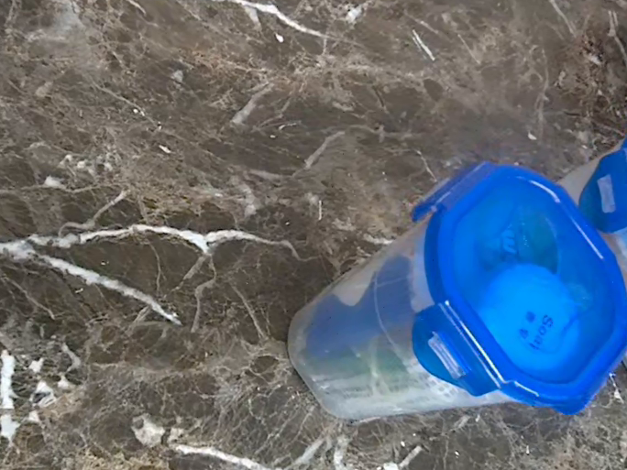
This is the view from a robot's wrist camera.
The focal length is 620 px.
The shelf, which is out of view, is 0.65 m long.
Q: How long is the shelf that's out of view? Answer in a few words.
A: 0.65 m long
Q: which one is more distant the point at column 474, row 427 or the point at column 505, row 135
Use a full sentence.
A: Of the pair the point at column 474, row 427 and the point at column 505, row 135, the one farther out is the point at column 505, row 135.
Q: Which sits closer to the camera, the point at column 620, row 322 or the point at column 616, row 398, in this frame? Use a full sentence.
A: Out of the point at column 620, row 322 and the point at column 616, row 398, closest to the camera is the point at column 620, row 322.
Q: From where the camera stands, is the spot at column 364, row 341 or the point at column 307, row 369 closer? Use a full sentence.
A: The spot at column 364, row 341 and the point at column 307, row 369 differ in depth, and the closer of them is the spot at column 364, row 341.
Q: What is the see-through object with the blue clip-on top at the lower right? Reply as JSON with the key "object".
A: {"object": "plastic container with a locking lid"}
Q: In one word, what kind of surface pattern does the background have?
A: Marbled
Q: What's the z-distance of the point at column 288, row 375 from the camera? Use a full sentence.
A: The camera sees the point at column 288, row 375 at a depth of 348mm.
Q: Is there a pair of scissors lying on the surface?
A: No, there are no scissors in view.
